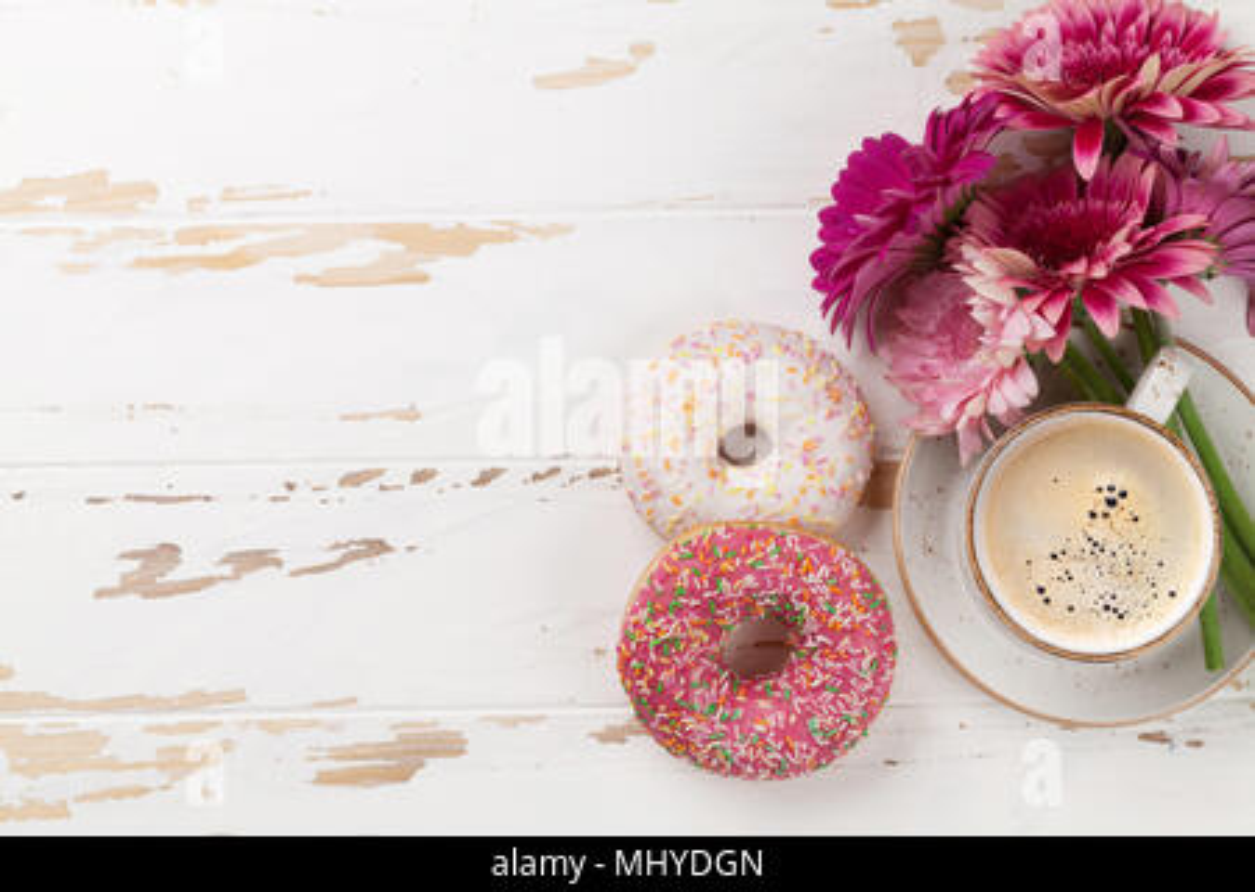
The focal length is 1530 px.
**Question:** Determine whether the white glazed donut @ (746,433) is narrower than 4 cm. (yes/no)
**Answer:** no

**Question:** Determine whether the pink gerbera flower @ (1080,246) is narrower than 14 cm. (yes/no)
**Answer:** yes

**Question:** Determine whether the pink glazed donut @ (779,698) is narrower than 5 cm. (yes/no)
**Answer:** no

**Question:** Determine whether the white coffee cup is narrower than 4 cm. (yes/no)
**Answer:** no

